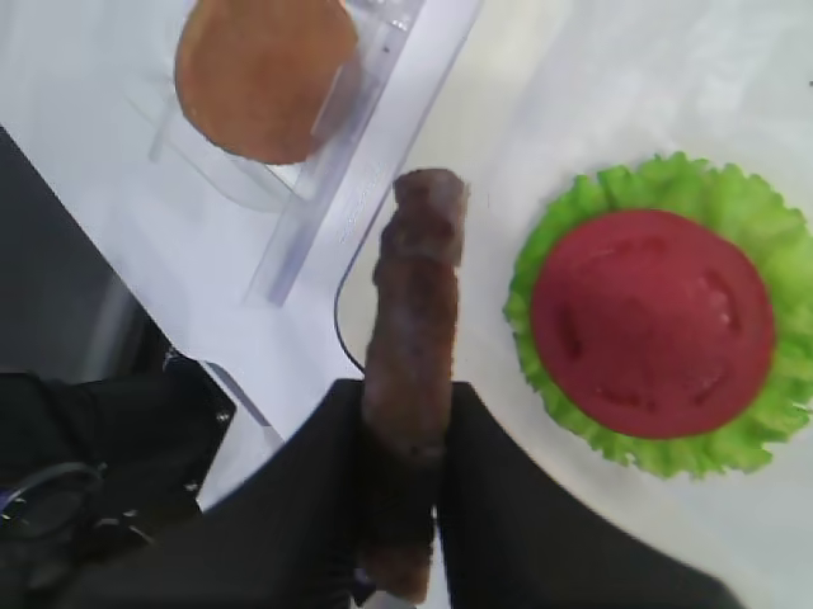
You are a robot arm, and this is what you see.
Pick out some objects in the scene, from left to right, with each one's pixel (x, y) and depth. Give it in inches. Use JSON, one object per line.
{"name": "brown round patty", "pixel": [267, 81], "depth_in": 11.8}
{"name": "clear plastic tray", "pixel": [300, 197], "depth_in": 14.7}
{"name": "red tomato slice", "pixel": [653, 324], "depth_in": 8.8}
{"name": "green lettuce leaf", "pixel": [742, 208], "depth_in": 8.4}

